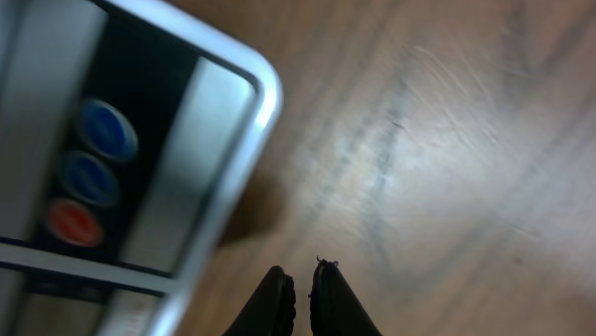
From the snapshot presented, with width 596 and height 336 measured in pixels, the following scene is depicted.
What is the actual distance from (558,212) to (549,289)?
0.140ft

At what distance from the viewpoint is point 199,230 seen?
0.327 ft

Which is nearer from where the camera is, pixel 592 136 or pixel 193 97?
pixel 193 97

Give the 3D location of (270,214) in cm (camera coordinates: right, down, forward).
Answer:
(-1.0, 1.7, 11.9)

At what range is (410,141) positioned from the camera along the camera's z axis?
0.390 ft

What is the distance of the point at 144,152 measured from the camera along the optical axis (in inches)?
3.40

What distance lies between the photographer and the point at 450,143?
12.2cm

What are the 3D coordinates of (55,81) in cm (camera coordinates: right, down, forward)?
(-5.7, -2.0, 7.7)

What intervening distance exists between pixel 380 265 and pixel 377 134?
0.182 ft

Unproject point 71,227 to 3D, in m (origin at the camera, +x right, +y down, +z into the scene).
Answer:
(-0.061, 0.016, 0.089)

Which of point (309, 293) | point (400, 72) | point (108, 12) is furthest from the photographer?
point (309, 293)

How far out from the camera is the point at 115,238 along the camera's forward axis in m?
0.09

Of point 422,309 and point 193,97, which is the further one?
point 422,309

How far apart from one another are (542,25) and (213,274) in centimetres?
15.0

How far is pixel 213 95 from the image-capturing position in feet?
0.28

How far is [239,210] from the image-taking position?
0.12 meters

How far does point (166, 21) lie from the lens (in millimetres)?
77

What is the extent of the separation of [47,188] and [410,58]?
11.3cm

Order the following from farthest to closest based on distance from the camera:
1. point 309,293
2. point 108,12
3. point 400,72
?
point 309,293 → point 400,72 → point 108,12

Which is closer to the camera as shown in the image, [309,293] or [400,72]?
[400,72]

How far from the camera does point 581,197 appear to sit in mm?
141

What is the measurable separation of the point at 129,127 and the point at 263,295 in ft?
0.17

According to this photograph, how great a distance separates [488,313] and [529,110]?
97 millimetres
